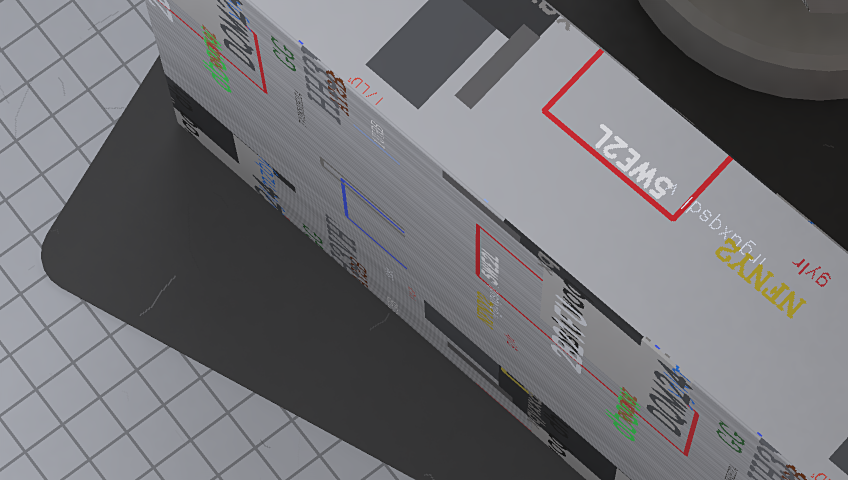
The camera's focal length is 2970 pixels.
Input: How far back from the lens is point 799,467?
Output: ~30.5 inches.
Input: Is it more than 50 inches from the camera to point 384,121? Reply YES or NO.
Output: NO.
Input: What's the z-distance of point 609,459 from the camera?
Output: ~36.3 inches.
